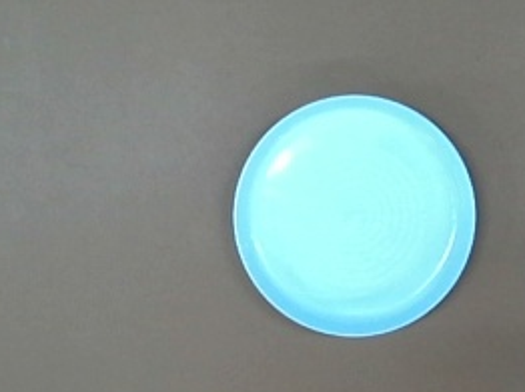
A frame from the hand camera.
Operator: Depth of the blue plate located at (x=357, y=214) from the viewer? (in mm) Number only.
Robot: 606
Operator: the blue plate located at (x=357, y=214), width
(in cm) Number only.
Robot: 18.9
